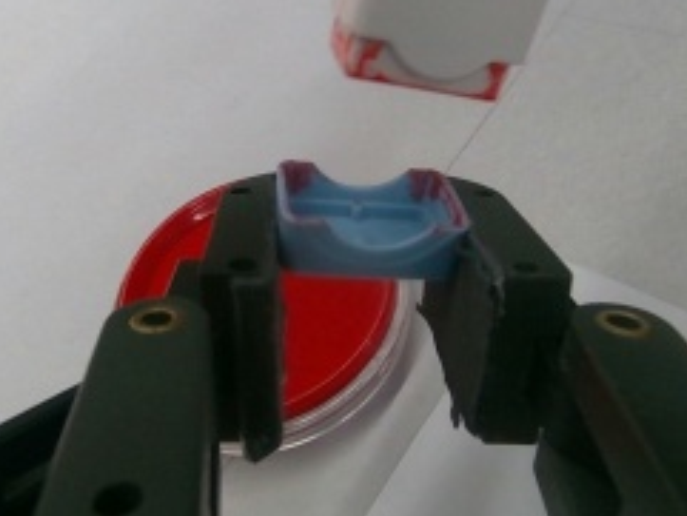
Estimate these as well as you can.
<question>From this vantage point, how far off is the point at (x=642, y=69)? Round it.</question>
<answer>0.20 m</answer>
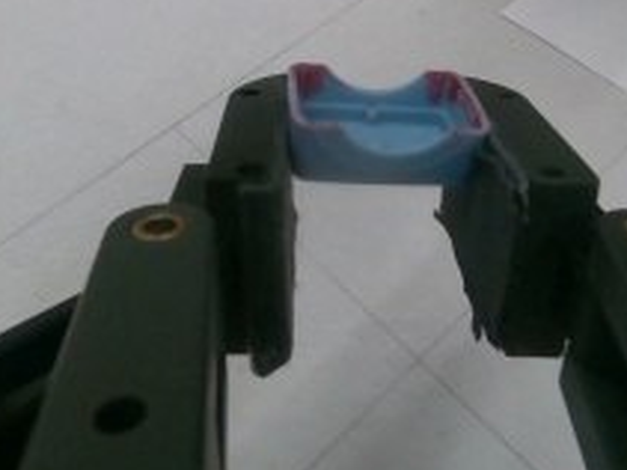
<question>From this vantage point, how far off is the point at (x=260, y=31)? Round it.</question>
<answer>0.20 m</answer>
